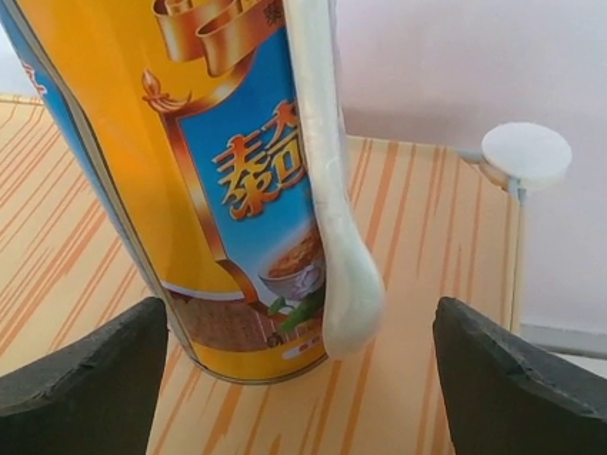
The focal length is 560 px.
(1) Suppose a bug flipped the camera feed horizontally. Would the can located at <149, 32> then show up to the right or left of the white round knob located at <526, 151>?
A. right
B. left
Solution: A
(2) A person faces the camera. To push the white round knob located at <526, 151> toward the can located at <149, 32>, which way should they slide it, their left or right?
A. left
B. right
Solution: B
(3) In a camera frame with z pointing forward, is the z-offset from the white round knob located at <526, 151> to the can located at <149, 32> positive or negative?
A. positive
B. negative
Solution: B
